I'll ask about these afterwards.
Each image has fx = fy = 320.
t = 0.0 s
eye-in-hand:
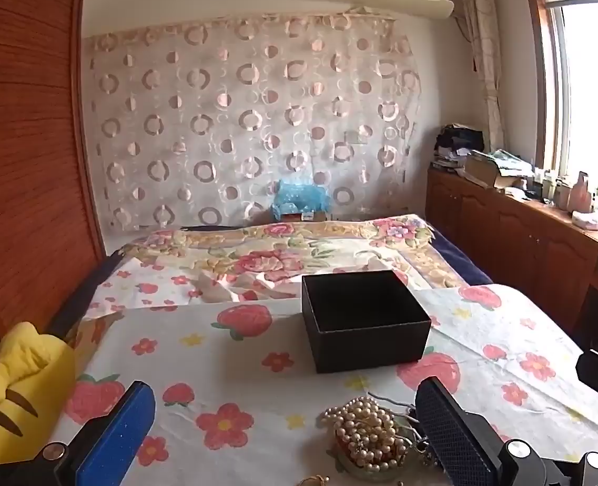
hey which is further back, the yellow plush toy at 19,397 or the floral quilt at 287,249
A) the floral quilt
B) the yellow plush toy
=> A
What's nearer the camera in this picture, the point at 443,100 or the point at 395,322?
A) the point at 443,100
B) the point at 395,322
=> B
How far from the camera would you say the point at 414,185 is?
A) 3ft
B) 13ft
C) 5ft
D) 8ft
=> D
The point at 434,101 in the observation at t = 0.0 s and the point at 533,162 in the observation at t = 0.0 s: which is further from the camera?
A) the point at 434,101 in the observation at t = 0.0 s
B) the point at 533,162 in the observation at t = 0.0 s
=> A
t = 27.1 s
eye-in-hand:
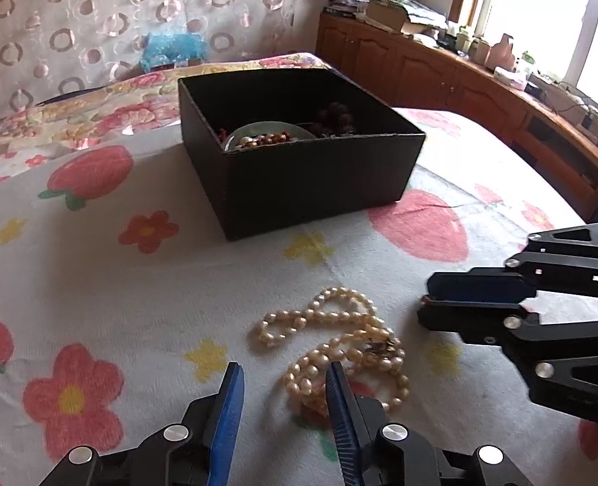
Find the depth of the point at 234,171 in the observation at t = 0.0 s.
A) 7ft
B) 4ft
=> A
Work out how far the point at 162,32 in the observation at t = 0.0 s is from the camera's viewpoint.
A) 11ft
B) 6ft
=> B
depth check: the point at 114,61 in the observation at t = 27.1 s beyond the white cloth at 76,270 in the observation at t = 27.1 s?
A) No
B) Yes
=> B
